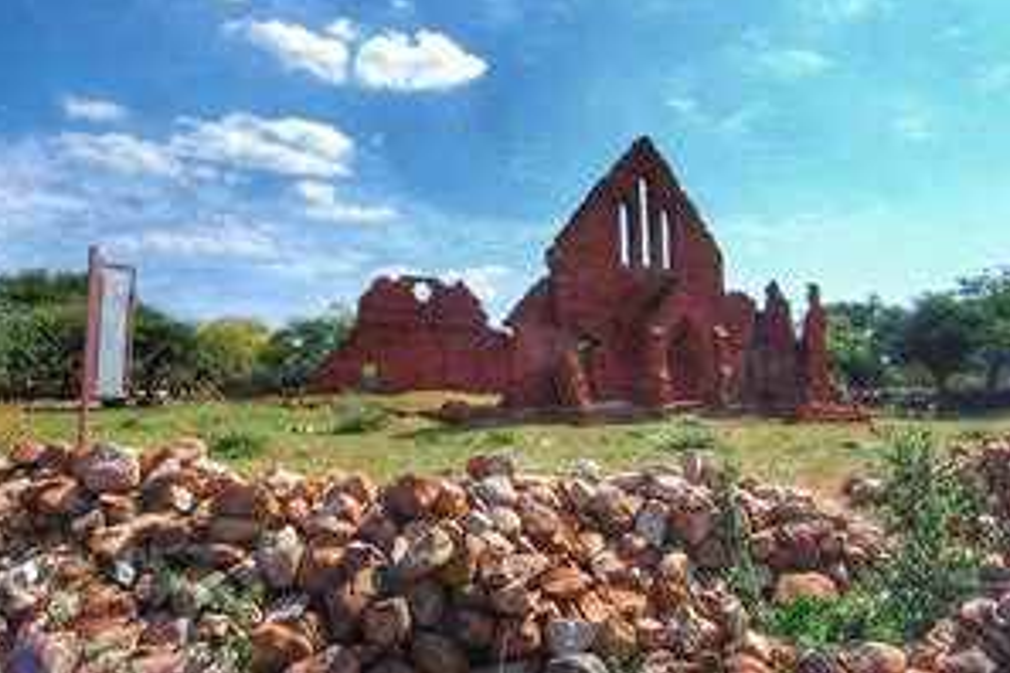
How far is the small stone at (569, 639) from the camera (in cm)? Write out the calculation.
Opposite edges: (543, 635), (595, 635)
Physical span ≈ 32.0 cm
Apparent span = 595 - 543 = 52 px
Focal length ≈ 730 px
Distance from the camera = focal length × physical span / apparent span = 730 × 32.0 / 52 = 449.2 cm
